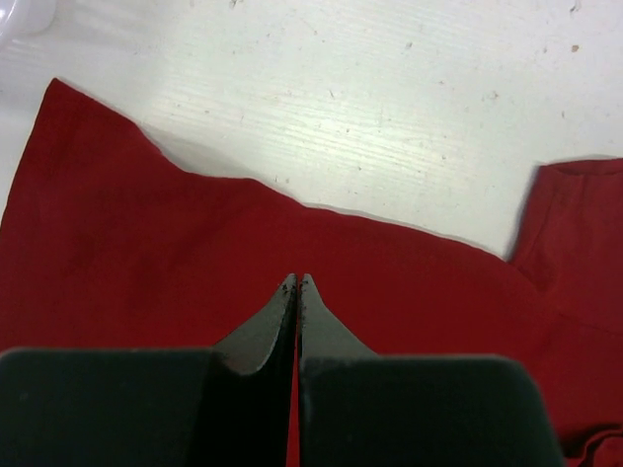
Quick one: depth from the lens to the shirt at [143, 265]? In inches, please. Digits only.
10.5
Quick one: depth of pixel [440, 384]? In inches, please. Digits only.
1.3
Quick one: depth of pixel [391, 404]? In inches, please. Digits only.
1.2
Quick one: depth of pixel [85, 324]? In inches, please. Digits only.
10.6
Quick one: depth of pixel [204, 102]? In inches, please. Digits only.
10.0
